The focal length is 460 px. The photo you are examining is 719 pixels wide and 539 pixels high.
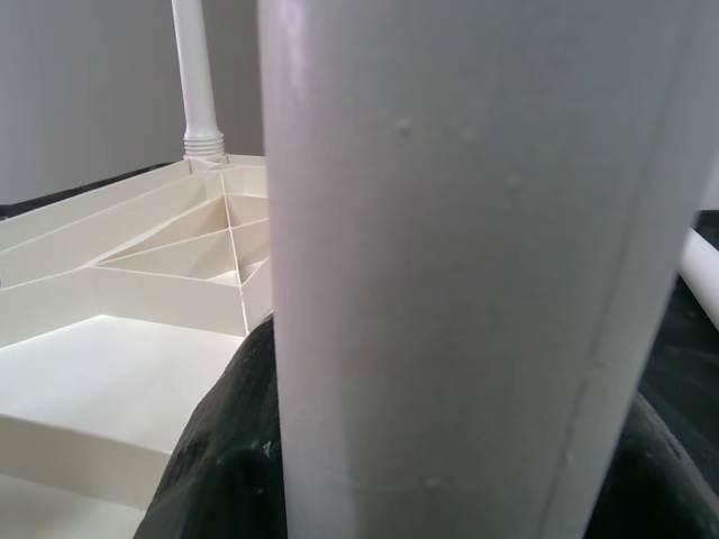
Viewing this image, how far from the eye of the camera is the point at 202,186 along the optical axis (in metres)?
0.458

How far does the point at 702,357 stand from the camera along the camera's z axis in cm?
24.4

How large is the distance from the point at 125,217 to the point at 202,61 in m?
0.222

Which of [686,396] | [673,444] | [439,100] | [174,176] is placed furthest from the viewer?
[174,176]

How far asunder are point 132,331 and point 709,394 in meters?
0.296

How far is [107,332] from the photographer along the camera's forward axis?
0.815ft

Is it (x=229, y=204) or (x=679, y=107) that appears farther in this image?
(x=229, y=204)

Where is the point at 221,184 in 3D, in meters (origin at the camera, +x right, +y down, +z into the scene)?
(-0.140, -0.081, 0.467)

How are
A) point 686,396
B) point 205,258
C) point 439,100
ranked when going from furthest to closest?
point 205,258
point 686,396
point 439,100

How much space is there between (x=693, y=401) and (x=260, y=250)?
0.273m

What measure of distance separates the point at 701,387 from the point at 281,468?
0.795 ft

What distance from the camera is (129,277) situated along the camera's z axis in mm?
274

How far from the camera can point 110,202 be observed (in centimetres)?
40.1

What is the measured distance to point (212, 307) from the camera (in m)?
0.259

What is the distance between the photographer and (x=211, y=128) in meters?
0.525

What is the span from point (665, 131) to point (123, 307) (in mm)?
281

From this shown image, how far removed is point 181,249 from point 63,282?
75 millimetres

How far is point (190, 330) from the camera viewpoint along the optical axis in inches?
9.98

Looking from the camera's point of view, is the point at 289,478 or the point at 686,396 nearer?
the point at 289,478

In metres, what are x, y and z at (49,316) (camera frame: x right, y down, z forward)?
(-0.173, 0.030, 0.253)

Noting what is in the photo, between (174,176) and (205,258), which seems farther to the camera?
(174,176)

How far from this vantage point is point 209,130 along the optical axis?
523 mm

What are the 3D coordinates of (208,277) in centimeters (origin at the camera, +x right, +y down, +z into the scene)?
(-10.2, 1.0, 31.0)
